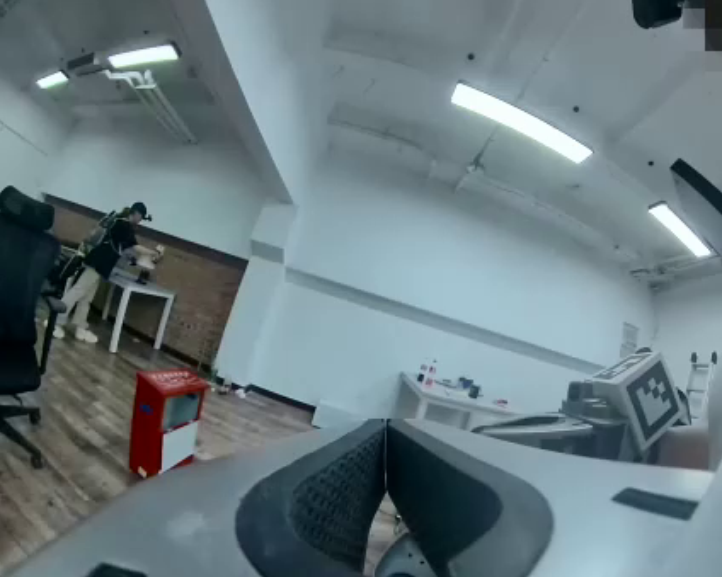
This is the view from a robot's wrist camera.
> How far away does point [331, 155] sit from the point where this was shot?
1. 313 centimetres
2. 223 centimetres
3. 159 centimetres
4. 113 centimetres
1
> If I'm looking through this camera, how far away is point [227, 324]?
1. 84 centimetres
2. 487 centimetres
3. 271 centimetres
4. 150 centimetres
3
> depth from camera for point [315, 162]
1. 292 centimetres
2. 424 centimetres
1
